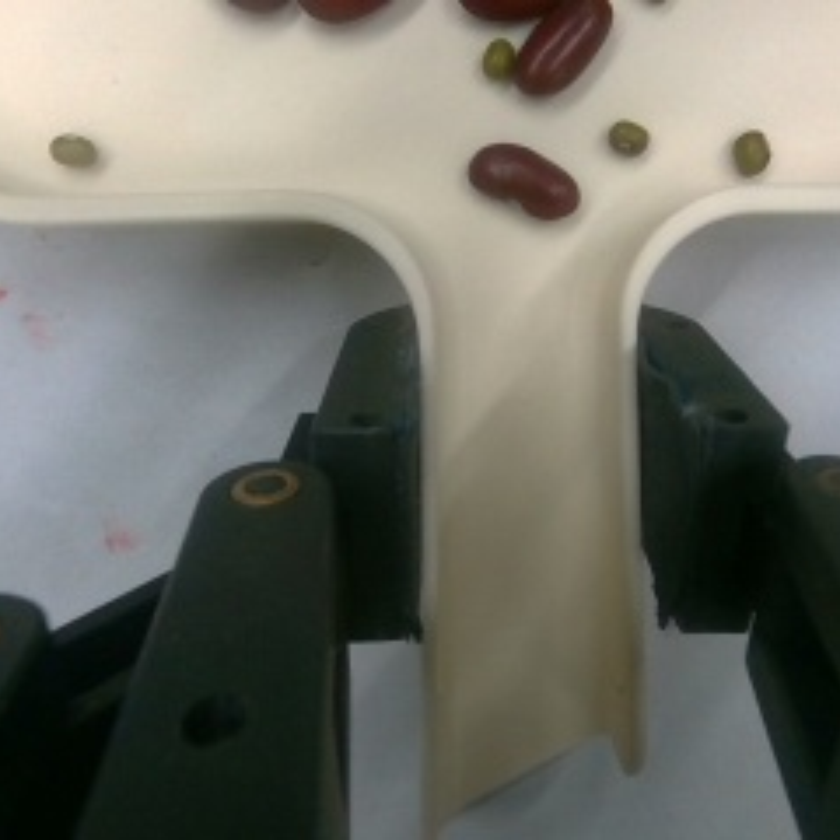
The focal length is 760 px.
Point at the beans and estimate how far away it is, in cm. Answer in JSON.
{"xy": [526, 173], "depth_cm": 9.3}
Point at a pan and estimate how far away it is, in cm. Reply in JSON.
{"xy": [264, 106], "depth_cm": 9.7}
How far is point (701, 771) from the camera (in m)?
0.113
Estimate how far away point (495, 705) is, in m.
0.100
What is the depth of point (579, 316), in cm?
9.6
